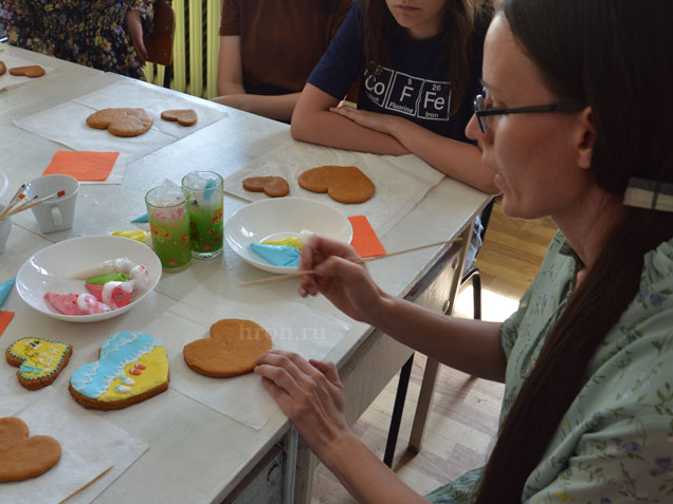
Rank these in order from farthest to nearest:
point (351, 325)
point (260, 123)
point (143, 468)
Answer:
point (260, 123)
point (351, 325)
point (143, 468)

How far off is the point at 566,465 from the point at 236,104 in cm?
164

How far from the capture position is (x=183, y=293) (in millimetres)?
1110

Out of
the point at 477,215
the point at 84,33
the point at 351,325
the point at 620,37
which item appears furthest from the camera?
the point at 84,33

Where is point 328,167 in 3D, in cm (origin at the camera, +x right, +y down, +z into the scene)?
(-2, -20, 150)

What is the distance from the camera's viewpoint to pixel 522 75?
2.41 ft

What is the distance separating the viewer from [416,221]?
138 centimetres

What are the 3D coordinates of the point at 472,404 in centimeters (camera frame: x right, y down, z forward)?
(42, 48, 208)

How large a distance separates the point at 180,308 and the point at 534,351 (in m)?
0.56

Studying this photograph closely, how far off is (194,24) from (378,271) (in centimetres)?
269

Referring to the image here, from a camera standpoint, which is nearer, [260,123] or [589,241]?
[589,241]

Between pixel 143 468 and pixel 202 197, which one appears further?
pixel 202 197

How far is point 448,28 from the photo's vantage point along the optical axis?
1582 millimetres

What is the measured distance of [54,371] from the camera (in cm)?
91

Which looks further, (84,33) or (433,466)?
(84,33)

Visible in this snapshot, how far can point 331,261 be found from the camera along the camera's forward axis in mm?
1056

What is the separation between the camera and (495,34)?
771mm

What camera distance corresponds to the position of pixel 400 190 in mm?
1470

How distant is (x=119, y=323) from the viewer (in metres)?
1.03

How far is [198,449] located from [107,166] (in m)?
0.86

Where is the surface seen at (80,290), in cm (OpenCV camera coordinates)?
(-45, 7, 109)

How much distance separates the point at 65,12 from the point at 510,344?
2.00 metres

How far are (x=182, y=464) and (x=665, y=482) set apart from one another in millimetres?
537
